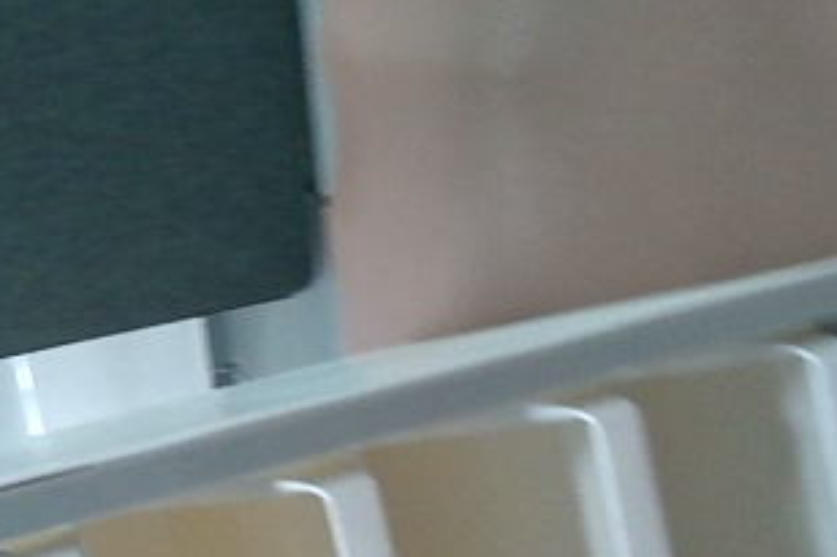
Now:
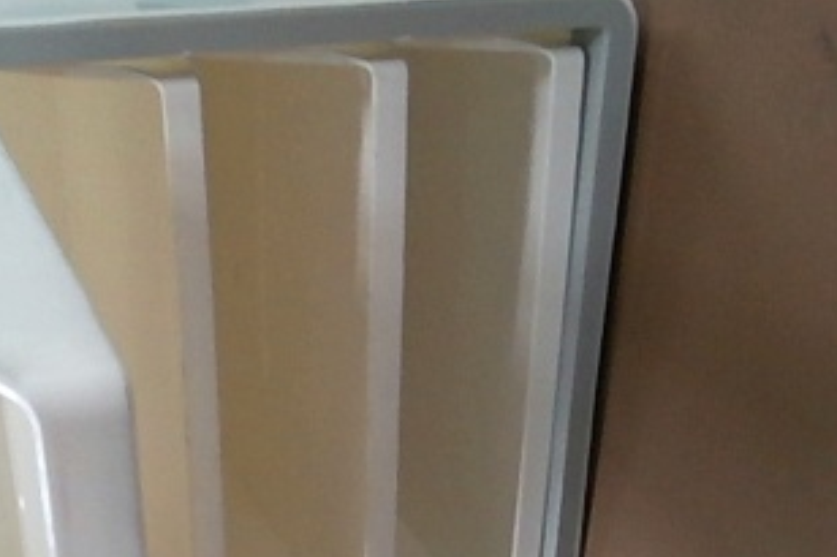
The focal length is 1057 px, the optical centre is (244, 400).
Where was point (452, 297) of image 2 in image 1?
out of view
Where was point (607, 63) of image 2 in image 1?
out of view
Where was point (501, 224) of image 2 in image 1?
out of view
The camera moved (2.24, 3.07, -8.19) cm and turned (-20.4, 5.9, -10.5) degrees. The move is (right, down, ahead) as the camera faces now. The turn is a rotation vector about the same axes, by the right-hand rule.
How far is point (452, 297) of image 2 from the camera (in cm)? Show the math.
In image 1: out of view, so can't triangulate
Depth by eye ≈ 40.2 cm
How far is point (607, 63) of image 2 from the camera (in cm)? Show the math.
In image 1: out of view, so can't triangulate
Depth by eye ≈ 34.3 cm
